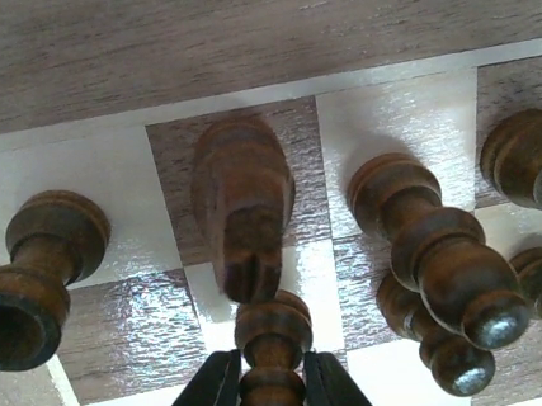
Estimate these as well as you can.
Need the farther of pixel (441, 336) and pixel (470, 275) from the camera.
pixel (441, 336)
From the camera, how far is pixel (212, 196), in cm? Leave out the unit.
6.6
What is the direct line distance between pixel (212, 196) and pixel (10, 61), in cm? Leave out the unit.
4.3
If I'm looking through this camera, how far away is pixel (10, 61), in cm? Leave out the unit.
8.0
